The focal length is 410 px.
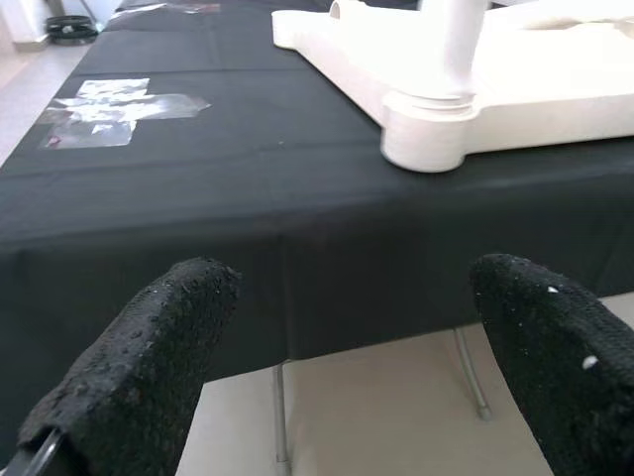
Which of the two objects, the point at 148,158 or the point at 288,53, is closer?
the point at 148,158

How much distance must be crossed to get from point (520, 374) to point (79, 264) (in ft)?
0.576

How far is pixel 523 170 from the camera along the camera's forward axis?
0.247m

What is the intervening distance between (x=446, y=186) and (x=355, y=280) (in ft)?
0.241

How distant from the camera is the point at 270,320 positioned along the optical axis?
22.2 centimetres

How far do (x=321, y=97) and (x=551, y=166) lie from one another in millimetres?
183

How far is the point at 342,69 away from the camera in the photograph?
333mm

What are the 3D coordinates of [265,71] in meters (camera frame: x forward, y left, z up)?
(0.386, 0.053, 0.161)

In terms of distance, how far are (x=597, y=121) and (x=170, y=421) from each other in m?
0.319

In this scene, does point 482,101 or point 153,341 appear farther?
point 482,101

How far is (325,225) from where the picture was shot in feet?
0.663

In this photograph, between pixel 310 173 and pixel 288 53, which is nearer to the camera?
pixel 310 173

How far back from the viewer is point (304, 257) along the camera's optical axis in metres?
0.206

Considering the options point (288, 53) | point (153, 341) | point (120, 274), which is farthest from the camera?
point (288, 53)

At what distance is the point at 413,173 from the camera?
0.237m

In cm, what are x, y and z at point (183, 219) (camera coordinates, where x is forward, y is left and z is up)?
(19.5, 6.7, 0.9)

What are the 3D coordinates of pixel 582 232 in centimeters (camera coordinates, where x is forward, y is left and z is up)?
(25.1, -16.6, 0.4)

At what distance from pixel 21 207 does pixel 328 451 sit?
2.542 ft

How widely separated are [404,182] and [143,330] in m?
0.186

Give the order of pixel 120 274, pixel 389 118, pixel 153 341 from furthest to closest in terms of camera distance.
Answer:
pixel 389 118 > pixel 120 274 > pixel 153 341

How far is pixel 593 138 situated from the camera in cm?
28.0

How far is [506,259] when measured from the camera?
0.090 meters

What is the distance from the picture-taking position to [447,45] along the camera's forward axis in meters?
0.206
